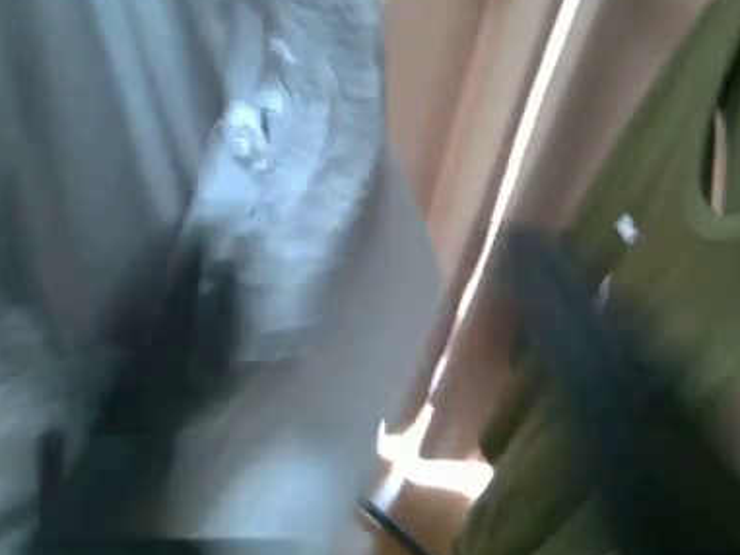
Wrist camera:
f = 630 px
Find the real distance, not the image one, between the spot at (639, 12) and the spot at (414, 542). 81.4cm
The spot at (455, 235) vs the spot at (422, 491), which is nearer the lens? The spot at (455, 235)
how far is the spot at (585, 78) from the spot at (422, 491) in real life 71.9cm
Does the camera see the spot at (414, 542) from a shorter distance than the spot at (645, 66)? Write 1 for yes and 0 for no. 0
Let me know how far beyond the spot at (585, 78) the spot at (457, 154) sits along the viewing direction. 13.0cm
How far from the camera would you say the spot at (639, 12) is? 61.7cm
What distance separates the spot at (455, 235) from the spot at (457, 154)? 13.2cm
